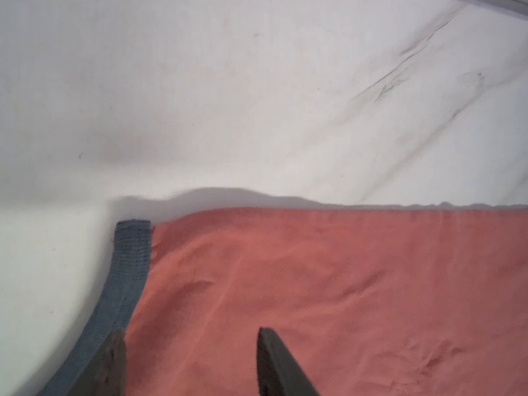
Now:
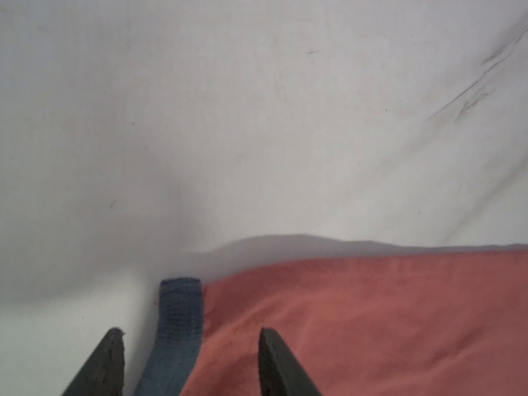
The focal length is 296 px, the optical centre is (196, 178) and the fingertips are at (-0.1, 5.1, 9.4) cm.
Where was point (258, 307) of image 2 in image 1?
[197, 242]
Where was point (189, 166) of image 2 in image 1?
[148, 126]
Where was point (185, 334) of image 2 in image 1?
[135, 261]
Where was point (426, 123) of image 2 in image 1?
[351, 102]
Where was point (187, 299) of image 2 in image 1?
[137, 234]
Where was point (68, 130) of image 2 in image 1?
[41, 88]
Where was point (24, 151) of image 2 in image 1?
[2, 103]
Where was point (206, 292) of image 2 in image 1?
[154, 229]
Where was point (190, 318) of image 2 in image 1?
[139, 248]
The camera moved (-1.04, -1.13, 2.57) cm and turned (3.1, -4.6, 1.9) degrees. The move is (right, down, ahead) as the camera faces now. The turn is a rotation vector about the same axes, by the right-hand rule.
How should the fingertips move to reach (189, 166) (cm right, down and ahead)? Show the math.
Same point in image 1: (148, 126)
Lens distortion: small, but non-square pixels can throw off triangulation
Estimated depth ≈ 12.6 cm
Right of the camera = (x − centre x) × depth ÷ focal length = (189 − 196) × 12.6 ÷ 296 = -0.3 cm
Down from the camera = (y − centre y) × depth ÷ focal length = (166 − 178) × 12.6 ÷ 296 = -0.5 cm
Offset = (right, down, depth) − fingertips = (-0.3, -0.5, 12.6) − (-0.1, 5.1, 9.4) = (-0.2, -5.6, 3.2) cm
Between the fingers? no
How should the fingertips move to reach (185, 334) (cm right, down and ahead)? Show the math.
Same point in image 1: (135, 261)
Lens distortion: small
With the camera's turn undone = (135, 261) rotated by (-3.1, 4.6, -1.9) degrees = (162, 279)
Disparity in y = 279 − 334 = -55 px
Pixels from centre = 279 − 178 = 101 px
Depth = (focal length × move down − pixels from centre × move ahead) ÷ disparity = (296 × (-1.13) − 101 × 2.57) ÷ (-55) = (-334.48 − 259.57) ÷ (-55) = -594.05 ÷ (-55) = 10.8 cm
Right of the camera ≈ -0.4 cm
Down from the camera ≈ 5.3 cm
Offset = (right, down, depth) − fingertips = (-0.4, 5.3, 10.8) − (-0.1, 5.1, 9.4) = (-0.3, 0.2, 1.4) cm
Between the fingers? maybe
